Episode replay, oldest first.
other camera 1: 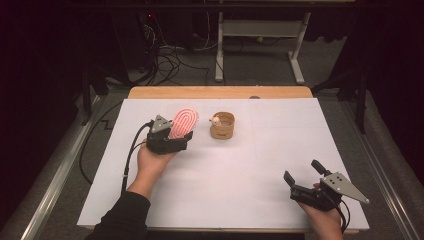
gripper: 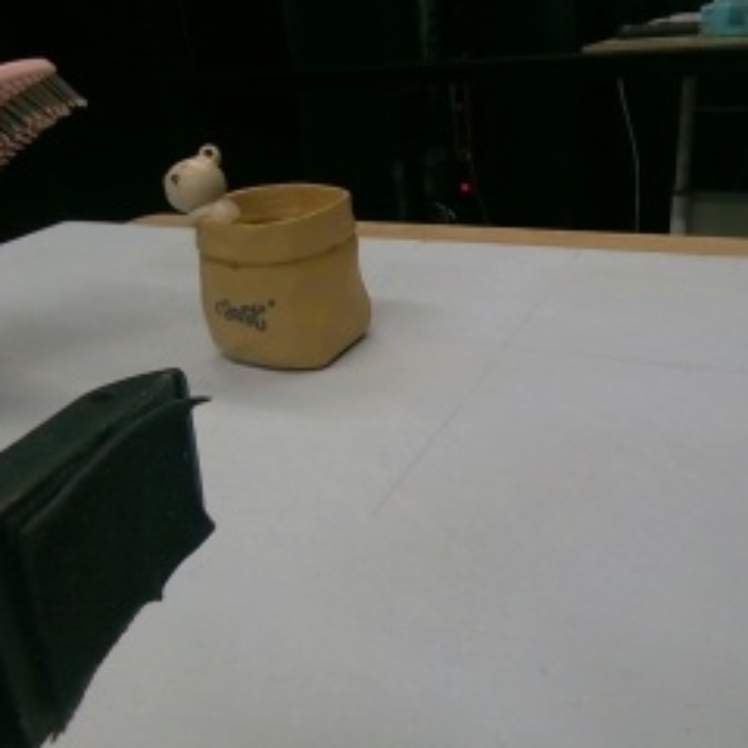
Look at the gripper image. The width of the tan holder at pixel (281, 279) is 7.6cm.
